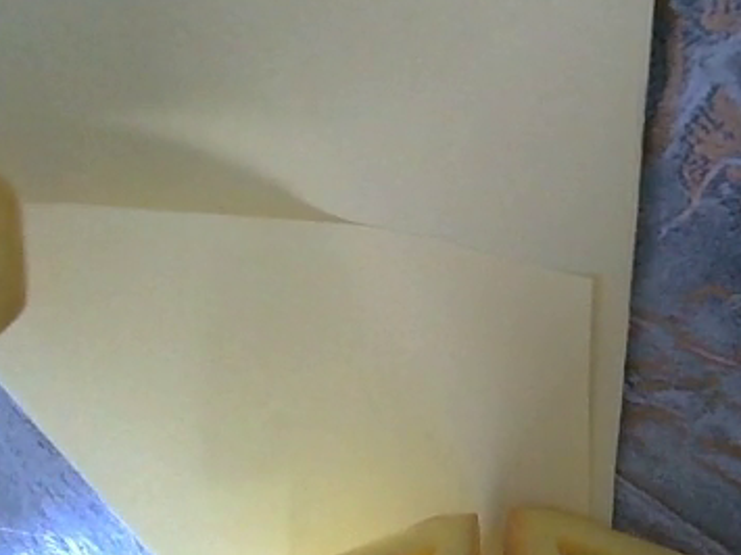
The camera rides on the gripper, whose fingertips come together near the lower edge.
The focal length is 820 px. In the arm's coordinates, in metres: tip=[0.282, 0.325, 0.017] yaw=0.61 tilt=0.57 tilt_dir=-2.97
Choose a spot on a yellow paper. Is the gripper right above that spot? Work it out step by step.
Yellow paper: pixel (274, 391)
Going straight down, the gripper lands at: (502, 549)
Gap right in the image ≈ -0.032 m
Gap up in the image ≈ 0.014 m
Image right, in the arm's axes = (cos(yaw), sin(yaw)) = (cos(0.61), sin(0.61)) = (0.820, 0.573)
Image up, in the arm's axes = (-sin(yaw), cos(yaw)) = (-0.573, 0.820)
Move = gap right × image right + gap up × image up = -0.032 × (0.820, 0.573) + 0.014 × (-0.573, 0.820) = (-0.034, -0.007) m
Target = tip + move = (0.282, 0.325) + (-0.034, -0.007) = (0.248, 0.318) m
Length of the move = √((-0.034)² + (-0.007)²) = 0.035 m
Lined up (within 0.02 m)? 0.035 ≥ 0.02, so no
